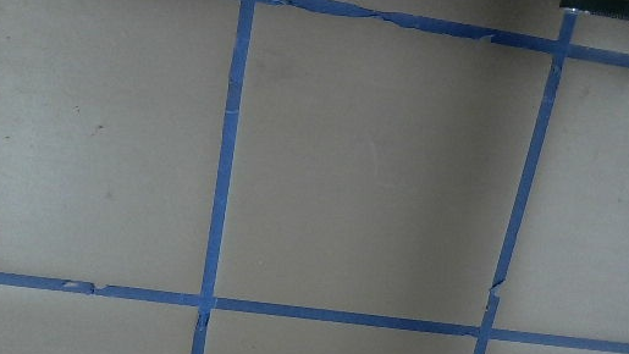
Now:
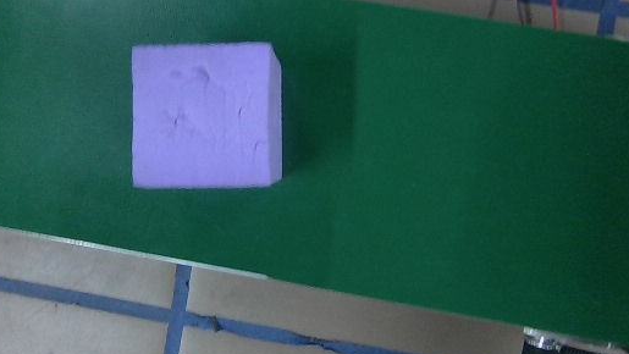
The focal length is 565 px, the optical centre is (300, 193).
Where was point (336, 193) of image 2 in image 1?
out of view
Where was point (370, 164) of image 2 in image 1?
out of view
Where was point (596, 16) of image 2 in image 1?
out of view
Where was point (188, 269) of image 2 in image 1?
out of view
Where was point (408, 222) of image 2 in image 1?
out of view
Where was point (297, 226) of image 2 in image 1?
out of view
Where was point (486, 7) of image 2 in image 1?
out of view
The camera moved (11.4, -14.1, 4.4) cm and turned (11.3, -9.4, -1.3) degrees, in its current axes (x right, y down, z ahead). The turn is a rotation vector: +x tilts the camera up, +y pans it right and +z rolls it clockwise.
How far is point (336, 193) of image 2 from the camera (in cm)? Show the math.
Match in image 1: out of view, so can't triangulate
Depth ≈ 28.9 cm
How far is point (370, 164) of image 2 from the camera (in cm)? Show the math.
Match in image 1: out of view, so can't triangulate
Depth ≈ 28.8 cm
